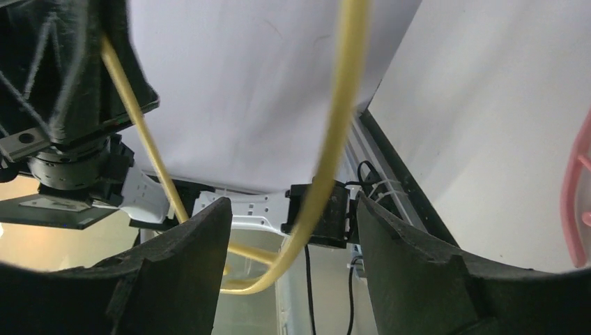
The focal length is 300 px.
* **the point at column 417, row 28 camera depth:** 0.479 metres.
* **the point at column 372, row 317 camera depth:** 0.433 metres.
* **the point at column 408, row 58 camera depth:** 0.491 metres.
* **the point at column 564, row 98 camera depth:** 0.248 metres.
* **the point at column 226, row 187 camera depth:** 0.780 metres.
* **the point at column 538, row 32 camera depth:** 0.282 metres.
